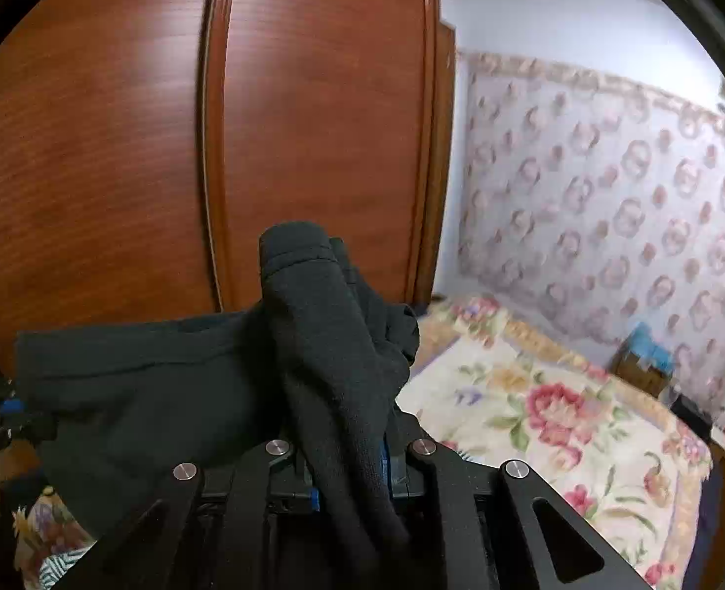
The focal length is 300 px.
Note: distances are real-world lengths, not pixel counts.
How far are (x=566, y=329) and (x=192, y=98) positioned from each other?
1.893 m

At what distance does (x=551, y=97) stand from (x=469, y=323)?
4.470 ft

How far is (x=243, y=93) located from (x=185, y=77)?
148mm

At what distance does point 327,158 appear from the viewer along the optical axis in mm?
796

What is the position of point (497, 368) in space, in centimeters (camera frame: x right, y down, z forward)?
(38.4, 20.2, 81.4)

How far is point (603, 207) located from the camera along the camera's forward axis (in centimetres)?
118.9

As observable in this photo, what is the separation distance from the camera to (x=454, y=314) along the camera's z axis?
104.2 cm

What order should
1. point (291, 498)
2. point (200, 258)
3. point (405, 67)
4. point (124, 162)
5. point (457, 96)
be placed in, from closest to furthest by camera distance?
point (291, 498) < point (124, 162) < point (200, 258) < point (405, 67) < point (457, 96)

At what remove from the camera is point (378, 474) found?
74 millimetres

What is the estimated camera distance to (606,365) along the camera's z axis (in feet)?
4.222

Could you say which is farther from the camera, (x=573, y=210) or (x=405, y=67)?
(x=573, y=210)

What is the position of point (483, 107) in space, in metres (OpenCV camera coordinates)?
(0.739, -1.152, 1.558)

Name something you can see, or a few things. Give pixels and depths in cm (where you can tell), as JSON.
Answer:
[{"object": "flowered cover", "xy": [549, 419], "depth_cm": 64.1}, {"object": "wooden wardrobe", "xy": [204, 147], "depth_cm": 58.5}, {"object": "patterned curtain", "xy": [624, 211]}]

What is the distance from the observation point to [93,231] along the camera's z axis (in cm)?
48.1

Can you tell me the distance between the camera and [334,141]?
788 millimetres

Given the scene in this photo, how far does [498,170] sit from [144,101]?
1742 millimetres

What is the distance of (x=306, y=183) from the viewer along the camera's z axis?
0.783 m

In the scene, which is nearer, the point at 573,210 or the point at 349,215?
the point at 349,215
